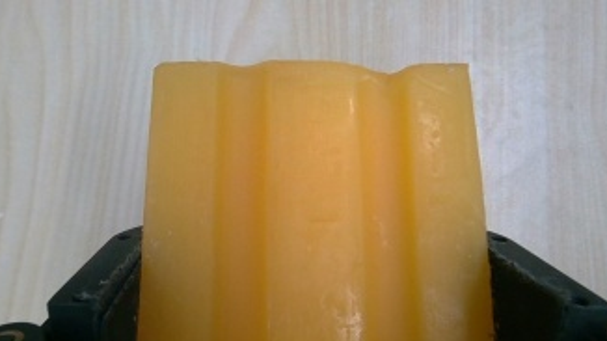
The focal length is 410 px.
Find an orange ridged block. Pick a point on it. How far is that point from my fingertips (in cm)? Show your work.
Where the fingertips would meet: pixel (304, 250), depth: about 11.4 cm
Orange ridged block: pixel (315, 312), depth: about 7.4 cm
Forward = object depth - fingertip depth = 7.4 - 11.4 = -4.0 cm
Right of the fingertips: about -0.1 cm
Down from the fingertips: about 0.9 cm
Total distance = sqrt(forward^2 + right^2 + down^2) = sqrt((-4.0)^2 + (-0.1)^2 + 0.9^2) = 4.1 cm
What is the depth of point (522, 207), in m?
0.182
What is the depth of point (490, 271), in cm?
8.1
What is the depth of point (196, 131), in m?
0.081
